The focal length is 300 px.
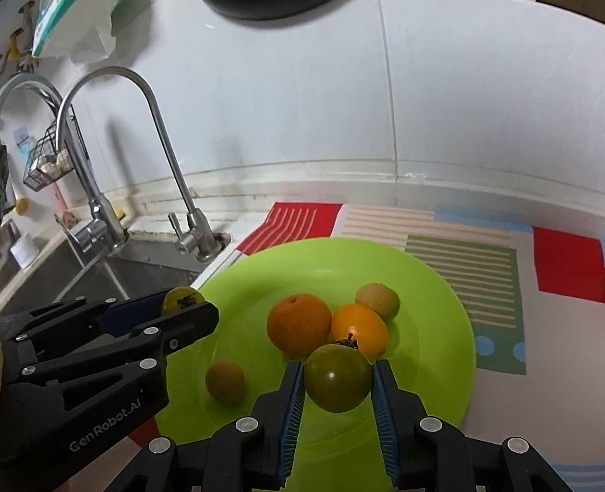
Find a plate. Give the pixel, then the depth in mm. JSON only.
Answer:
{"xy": [429, 294], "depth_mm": 193}

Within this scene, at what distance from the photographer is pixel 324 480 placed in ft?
0.360

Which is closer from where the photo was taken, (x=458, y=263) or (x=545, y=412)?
(x=545, y=412)

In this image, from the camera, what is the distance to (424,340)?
16.8 centimetres

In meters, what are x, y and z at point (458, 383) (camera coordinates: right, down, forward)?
(0.085, 0.073, 0.132)

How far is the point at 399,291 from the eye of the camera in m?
0.208

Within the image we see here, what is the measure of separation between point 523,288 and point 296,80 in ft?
0.995

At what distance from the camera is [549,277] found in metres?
0.192

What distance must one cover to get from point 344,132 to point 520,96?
18.9cm

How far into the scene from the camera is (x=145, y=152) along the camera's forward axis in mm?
465

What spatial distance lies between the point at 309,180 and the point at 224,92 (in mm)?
164

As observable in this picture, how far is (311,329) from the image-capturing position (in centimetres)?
17.3

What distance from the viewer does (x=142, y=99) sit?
394mm

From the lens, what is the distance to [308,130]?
0.325 m

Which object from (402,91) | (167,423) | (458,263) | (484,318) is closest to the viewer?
(167,423)

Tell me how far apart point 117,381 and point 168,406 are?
97 millimetres

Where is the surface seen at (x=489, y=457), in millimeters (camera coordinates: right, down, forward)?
(48, 54, 51)

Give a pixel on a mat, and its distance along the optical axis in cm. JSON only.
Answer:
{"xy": [572, 255], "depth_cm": 19.5}

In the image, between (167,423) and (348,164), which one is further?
(348,164)
